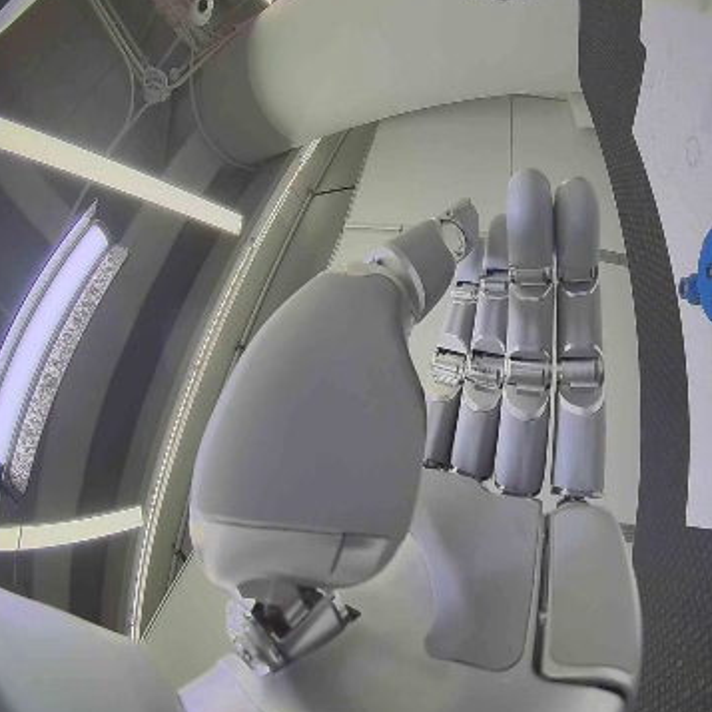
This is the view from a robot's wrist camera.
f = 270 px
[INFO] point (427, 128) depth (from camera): 1.32 meters
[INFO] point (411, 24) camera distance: 0.81 meters
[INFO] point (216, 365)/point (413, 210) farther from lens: point (216, 365)
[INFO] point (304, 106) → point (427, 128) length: 0.73 meters
